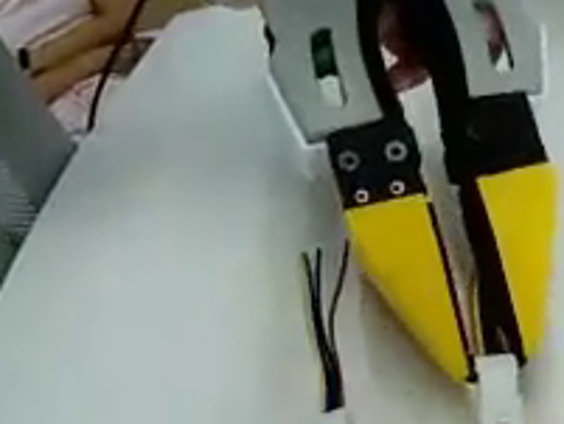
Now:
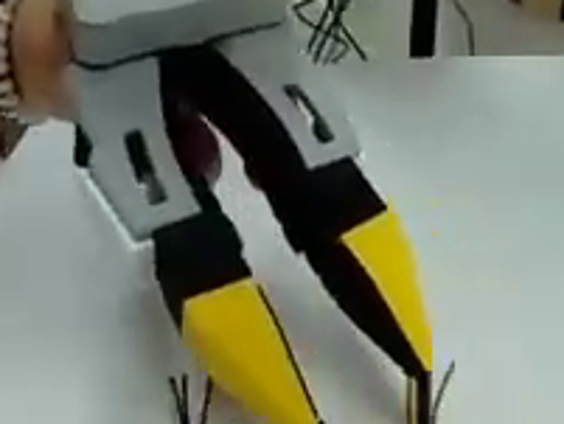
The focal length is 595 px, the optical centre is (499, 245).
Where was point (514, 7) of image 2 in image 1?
out of view
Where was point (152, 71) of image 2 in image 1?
moved
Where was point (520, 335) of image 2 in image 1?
out of view
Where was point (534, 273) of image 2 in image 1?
out of view
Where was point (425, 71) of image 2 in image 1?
out of view
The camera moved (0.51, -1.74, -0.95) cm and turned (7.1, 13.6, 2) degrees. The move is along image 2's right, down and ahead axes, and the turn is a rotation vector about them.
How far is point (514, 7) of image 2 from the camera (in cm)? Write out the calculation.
In image 1: out of view, so can't triangulate
Depth by eye: about 511.8 cm
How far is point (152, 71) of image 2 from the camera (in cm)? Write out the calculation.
In image 1: it moved, so can't triangulate
Depth by eye: about 15.6 cm
